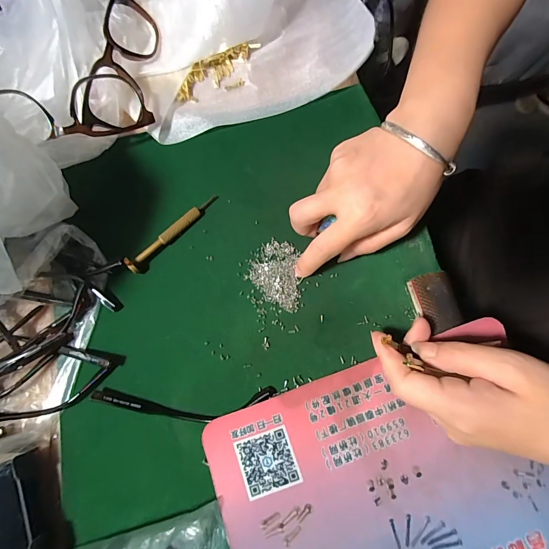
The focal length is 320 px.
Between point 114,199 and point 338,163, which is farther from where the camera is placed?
point 114,199

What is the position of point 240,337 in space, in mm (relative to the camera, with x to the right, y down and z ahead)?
(-27, 50, 251)

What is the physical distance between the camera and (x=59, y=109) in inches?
10.70

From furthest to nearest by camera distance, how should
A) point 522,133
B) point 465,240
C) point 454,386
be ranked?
point 522,133, point 465,240, point 454,386

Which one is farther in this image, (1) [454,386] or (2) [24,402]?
(2) [24,402]

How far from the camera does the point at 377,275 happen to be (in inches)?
10.25

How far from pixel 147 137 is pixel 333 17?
0.217 metres

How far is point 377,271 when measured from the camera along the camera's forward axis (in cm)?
26.1

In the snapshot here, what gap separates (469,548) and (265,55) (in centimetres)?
43.8

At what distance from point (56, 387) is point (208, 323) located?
0.406 feet

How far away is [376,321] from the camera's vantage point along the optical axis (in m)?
0.250

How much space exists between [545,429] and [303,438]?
139 mm

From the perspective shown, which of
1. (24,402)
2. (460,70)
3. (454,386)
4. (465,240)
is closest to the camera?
(454,386)

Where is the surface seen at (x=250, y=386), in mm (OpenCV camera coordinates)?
(-18, 85, 240)

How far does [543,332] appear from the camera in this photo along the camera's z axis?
0.290 metres

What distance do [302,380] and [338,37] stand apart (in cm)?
31.9

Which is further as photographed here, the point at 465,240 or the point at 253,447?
the point at 465,240

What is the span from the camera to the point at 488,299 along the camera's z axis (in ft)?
1.081

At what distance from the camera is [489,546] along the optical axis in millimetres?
206

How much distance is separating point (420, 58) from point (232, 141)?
0.163 meters

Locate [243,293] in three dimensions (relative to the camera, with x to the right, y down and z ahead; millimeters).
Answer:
(-25, 16, 259)

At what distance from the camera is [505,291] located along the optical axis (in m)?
0.318

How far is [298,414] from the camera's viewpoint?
229 mm
